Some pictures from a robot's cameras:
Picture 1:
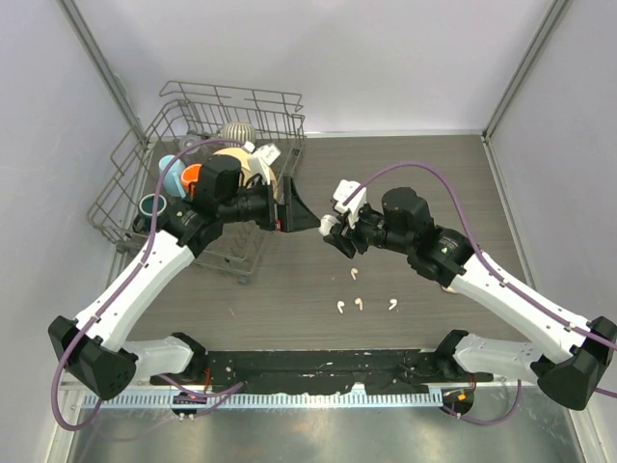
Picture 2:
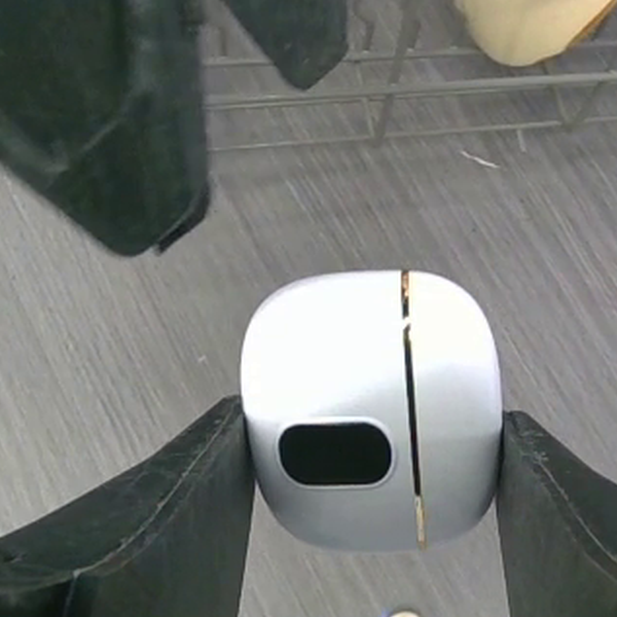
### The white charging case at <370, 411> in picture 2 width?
4.3cm

